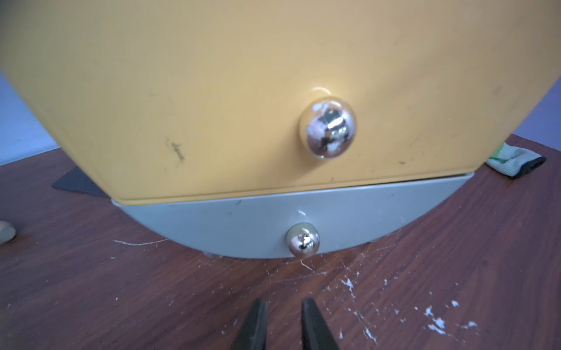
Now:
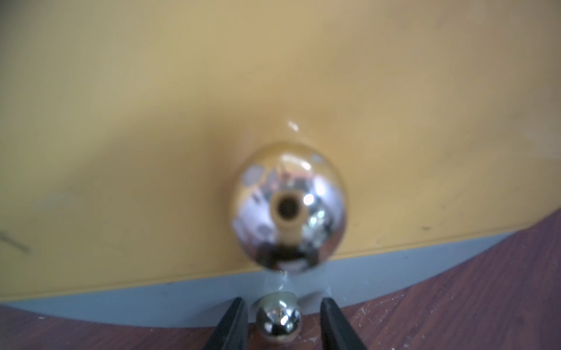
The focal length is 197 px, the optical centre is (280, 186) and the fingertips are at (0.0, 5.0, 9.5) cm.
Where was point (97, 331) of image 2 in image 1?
[158, 266]
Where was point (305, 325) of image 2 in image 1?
[318, 264]
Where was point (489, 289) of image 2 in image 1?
[463, 242]
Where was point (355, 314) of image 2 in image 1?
[357, 257]
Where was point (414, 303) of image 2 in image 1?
[403, 250]
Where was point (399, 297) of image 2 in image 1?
[391, 246]
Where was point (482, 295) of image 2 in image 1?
[457, 245]
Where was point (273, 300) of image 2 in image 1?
[299, 227]
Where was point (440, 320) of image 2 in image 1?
[423, 262]
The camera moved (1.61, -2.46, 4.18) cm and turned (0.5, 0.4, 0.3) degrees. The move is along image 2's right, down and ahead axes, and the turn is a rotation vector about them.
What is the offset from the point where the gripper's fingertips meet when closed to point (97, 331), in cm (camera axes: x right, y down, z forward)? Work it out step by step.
In image 1: (158, 266)
Lens distortion: small
Corrected for the turn = (158, 266) rotated by (-0.5, -0.4, -0.3) degrees = (156, 269)
Shift in y = 269 - 331 = -62 px
Pixels from centre = 269 - 186 = 83 px
Depth = (focal length * move down - pixels from centre * move ahead) / shift = (197 * (-2.46) - 83 * 4.18) / (-62) = (-484.62 - 346.94) / (-62) = -831.56 / (-62) = 13.4 cm
Right of the camera ~ -12.6 cm
Down from the camera ~ 9.2 cm
Offset = (right, down, depth) - fingertips = (-12.6, 9.2, 13.4) - (0.0, 5.0, 9.5) = (-12.6, 4.2, 3.9) cm
If I closed now, would that point be between the fingertips? no
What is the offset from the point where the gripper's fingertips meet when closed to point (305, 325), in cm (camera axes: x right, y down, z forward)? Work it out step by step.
In image 1: (318, 264)
Lens distortion: small
Corrected for the turn = (318, 264) rotated by (-0.5, -0.4, -0.3) degrees = (317, 266)
Shift in y = 266 - 325 = -59 px
Pixels from centre = 266 - 186 = 80 px
Depth = (focal length * move down - pixels from centre * move ahead) / shift = (197 * (-2.46) - 80 * 4.18) / (-59) = (-484.62 - 334.4) / (-59) = -819.02 / (-59) = 13.9 cm
Right of the camera ~ 1.7 cm
Down from the camera ~ 9.2 cm
Offset = (right, down, depth) - fingertips = (1.7, 9.2, 13.9) - (0.0, 5.0, 9.5) = (1.7, 4.2, 4.4) cm
If I closed now, would that point be between the fingertips? no
